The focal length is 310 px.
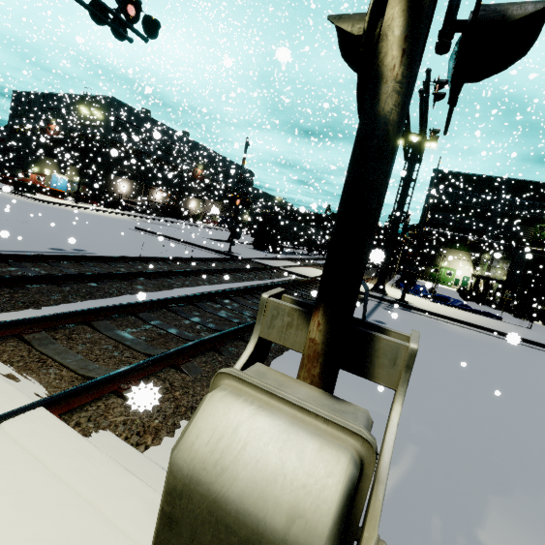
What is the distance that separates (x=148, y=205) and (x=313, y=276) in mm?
36549

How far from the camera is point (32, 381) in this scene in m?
3.95

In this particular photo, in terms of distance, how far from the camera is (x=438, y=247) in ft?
135

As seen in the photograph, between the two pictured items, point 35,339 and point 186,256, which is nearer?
point 35,339

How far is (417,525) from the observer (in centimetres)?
316

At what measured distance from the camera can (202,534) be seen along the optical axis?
967 millimetres

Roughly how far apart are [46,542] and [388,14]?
3.49 meters

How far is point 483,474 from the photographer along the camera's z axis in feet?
13.6

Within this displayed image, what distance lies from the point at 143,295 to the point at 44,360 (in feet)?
5.00

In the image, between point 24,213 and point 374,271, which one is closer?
point 24,213

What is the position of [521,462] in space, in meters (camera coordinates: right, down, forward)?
(3.70, 2.80, 4.59)

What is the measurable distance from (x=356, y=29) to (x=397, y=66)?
732mm

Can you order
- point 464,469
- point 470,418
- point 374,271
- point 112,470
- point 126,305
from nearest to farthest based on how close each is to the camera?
1. point 112,470
2. point 464,469
3. point 470,418
4. point 126,305
5. point 374,271

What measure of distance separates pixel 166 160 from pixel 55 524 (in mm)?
58598

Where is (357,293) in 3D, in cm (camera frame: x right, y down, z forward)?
(37, 9, 133)

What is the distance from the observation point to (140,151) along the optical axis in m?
49.2

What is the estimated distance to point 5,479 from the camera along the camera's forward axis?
2475mm

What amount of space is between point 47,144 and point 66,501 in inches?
2435

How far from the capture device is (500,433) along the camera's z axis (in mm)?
5335

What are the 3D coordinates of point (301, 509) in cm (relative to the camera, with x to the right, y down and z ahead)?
(8, 64, 87)

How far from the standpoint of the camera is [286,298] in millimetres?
1700

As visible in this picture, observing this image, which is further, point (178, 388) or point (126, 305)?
point (126, 305)

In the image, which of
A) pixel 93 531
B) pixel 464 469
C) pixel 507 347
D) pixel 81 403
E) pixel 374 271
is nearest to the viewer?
pixel 93 531
